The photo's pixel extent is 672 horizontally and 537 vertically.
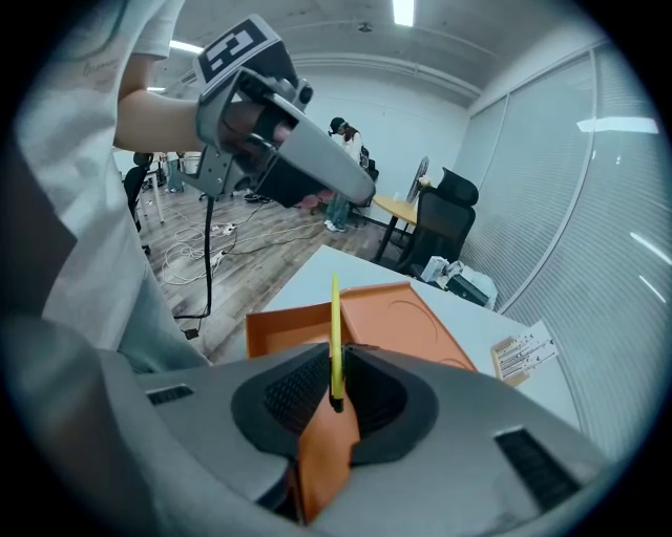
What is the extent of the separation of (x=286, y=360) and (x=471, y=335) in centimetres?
43.6

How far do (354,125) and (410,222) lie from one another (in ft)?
8.12

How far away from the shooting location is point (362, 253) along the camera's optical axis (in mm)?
2060

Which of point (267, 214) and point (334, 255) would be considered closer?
point (334, 255)

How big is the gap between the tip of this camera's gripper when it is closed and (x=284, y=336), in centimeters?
13.7

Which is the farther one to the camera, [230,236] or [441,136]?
[441,136]

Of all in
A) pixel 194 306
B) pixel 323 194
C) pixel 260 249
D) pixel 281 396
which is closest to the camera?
pixel 281 396

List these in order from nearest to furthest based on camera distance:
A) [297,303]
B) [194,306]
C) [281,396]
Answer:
[281,396] → [297,303] → [194,306]

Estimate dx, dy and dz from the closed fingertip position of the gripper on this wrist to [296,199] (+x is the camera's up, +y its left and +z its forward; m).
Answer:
(0.118, 0.032, 0.043)

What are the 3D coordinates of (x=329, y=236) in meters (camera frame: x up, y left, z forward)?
(0.401, 0.094, 2.204)

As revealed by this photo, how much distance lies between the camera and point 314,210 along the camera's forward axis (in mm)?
2883

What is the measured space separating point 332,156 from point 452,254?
3.869 feet

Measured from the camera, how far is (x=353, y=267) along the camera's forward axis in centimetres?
40.8

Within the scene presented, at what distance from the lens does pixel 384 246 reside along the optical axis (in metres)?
1.84

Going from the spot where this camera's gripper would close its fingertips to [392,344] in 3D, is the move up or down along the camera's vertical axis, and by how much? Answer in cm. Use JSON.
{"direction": "down", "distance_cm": 4.3}

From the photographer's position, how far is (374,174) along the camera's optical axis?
8.246 feet

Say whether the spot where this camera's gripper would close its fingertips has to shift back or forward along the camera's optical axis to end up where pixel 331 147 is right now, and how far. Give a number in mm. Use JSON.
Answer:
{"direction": "back", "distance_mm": 18}

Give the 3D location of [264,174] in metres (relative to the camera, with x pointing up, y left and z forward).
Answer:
(0.086, 0.068, 0.130)

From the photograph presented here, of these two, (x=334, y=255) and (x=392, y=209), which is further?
(x=392, y=209)

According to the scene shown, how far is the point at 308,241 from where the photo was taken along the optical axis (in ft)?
6.44

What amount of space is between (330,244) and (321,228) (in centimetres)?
46.7

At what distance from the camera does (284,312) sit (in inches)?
7.43

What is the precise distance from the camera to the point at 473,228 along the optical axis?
121.3cm

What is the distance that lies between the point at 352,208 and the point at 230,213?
2223mm

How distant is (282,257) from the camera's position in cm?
158.6

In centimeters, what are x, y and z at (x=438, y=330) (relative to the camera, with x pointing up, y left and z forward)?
(-9.6, -14.9, 19.6)

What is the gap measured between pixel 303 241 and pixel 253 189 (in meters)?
1.83
